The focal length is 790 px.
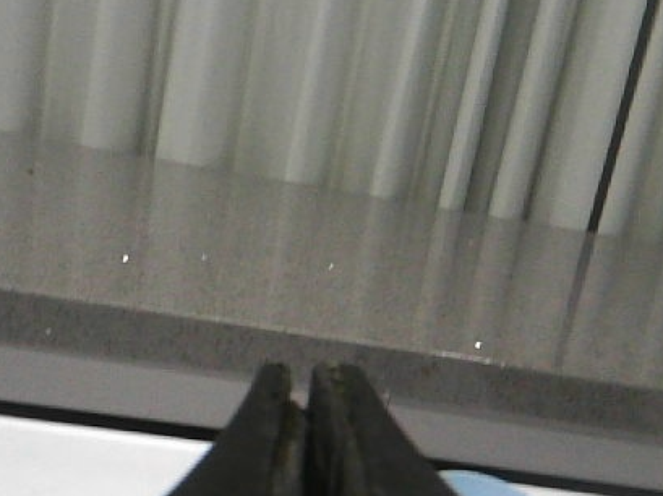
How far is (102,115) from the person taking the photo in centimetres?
116.3

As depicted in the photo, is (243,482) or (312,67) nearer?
(243,482)

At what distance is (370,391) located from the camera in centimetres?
11.4

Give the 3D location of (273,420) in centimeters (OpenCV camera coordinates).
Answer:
(-0.8, 2.2, 10.3)

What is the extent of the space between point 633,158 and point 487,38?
0.29 meters

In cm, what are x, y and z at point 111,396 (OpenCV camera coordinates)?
(-16.5, 11.1, 59.6)

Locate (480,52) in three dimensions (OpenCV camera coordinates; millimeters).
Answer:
(219, -287, 1172)

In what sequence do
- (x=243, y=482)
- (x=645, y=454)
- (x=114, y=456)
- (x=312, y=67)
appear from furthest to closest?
(x=312, y=67) > (x=645, y=454) > (x=114, y=456) > (x=243, y=482)

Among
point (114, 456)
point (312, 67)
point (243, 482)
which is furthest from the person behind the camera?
point (312, 67)

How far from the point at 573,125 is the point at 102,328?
0.87m

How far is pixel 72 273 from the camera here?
2.042 ft

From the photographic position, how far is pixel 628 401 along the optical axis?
0.61m

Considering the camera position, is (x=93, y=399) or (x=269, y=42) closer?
(x=93, y=399)

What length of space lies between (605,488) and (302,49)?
755 millimetres

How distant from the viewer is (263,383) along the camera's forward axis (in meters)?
0.12

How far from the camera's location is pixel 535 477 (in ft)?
2.10

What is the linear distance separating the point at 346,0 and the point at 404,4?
85mm

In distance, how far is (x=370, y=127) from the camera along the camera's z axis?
3.967 ft

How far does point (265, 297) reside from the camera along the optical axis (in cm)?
65.0

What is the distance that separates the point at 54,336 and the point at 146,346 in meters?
0.07

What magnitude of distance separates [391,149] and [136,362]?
0.69 metres

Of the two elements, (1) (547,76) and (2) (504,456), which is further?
(1) (547,76)

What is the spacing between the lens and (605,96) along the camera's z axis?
120.1cm
